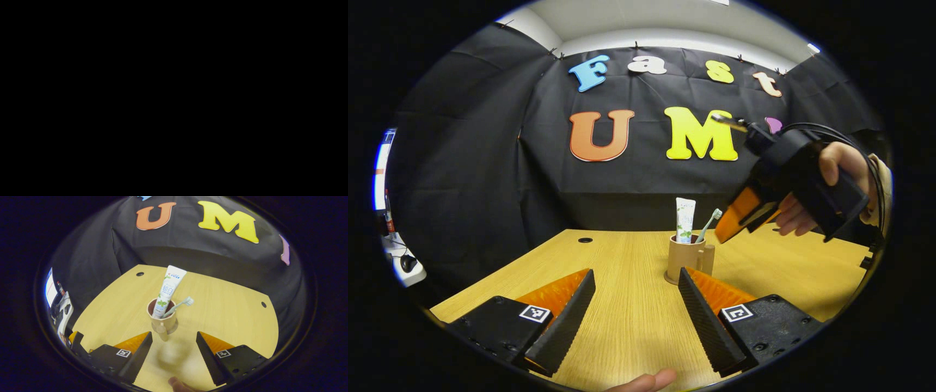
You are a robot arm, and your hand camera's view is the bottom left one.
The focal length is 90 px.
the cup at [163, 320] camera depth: 19.6 cm.
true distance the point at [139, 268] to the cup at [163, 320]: 53.1 cm.
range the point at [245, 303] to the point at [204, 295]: 23.9 cm.
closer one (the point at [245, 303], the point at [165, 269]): The point at [245, 303].
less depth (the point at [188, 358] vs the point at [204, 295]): The point at [188, 358].
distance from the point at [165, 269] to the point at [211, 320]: 44.9 cm.
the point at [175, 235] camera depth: 36.6 cm.
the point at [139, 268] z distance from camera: 57.5 cm.
